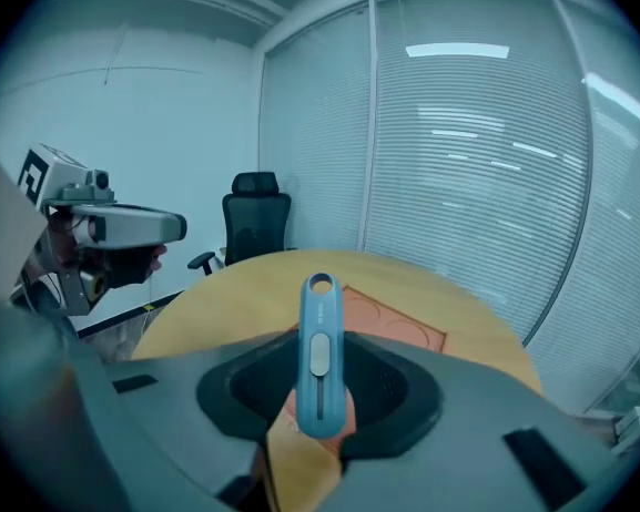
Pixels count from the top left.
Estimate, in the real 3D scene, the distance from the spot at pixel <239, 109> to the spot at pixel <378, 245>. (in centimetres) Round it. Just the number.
178

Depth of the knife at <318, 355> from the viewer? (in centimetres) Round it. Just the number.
9

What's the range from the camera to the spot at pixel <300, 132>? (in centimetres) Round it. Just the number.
103

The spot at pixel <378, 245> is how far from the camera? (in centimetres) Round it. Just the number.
92

